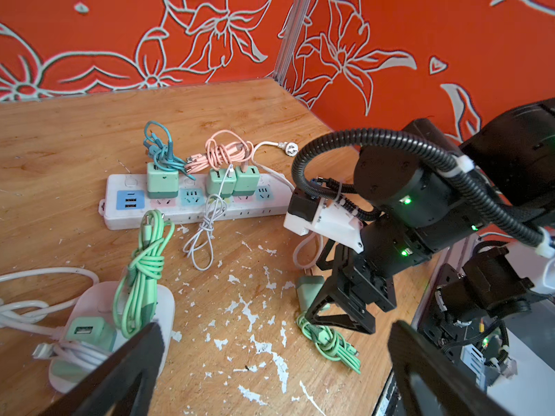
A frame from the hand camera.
Distance of the point at 461,259 from the lens? Use a full sentence.

The z-distance from the camera to the point at 461,259 is 55.0 cm.

Does the point at 441,48 appear deeper in the image than the point at 393,351?

yep

Report the depth value at the point at 551,174. Use a full sentence.

The point at 551,174 appears at a camera distance of 16.4 cm.

Please identify which of the point at 149,58 and the point at 515,149 is nearest the camera. Use a full sentence.

The point at 149,58 and the point at 515,149 differ in depth, and the closer of them is the point at 515,149.

Guess how far the point at 490,319 is from the lens. Use a full sentence.

The point at 490,319 has a depth from the camera of 47.3 cm.

How far are the point at 149,58 and the point at 515,149 from each other? Use a full sentence.

From the point at 149,58 to the point at 515,149 it is 66.9 cm.

